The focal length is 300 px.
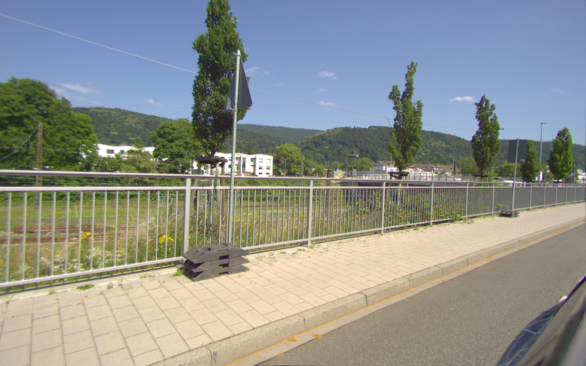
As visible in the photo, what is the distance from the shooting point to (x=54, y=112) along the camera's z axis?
66.1 m

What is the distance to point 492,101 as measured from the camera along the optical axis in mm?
14959

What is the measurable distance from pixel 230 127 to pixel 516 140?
11.8m

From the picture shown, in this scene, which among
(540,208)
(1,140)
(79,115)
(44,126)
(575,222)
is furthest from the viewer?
(79,115)

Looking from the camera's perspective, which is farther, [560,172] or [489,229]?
[560,172]

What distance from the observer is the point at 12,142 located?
197ft

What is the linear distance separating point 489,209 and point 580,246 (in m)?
4.84

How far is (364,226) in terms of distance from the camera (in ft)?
26.9

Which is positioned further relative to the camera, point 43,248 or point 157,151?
point 157,151

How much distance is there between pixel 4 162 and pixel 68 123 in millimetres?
13468

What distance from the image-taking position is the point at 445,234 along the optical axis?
297 inches

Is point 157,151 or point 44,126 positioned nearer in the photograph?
point 44,126

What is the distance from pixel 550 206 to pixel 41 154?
83974 mm

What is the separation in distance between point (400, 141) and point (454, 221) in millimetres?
3132

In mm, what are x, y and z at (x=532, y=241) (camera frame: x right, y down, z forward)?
(6195, 1524, 7725)

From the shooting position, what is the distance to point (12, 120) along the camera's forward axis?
2455 inches

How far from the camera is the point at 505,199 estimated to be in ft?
41.7

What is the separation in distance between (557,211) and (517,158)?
4735mm

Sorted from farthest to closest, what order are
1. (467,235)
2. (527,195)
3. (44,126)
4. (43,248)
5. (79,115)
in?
1. (79,115)
2. (44,126)
3. (43,248)
4. (527,195)
5. (467,235)

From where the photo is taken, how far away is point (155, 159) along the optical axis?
78471 millimetres

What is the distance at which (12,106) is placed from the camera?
60.4m

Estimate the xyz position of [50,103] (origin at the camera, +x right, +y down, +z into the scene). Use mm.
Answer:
(-53561, -16441, 68028)

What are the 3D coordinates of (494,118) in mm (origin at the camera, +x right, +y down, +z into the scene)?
(10053, -2881, 14794)
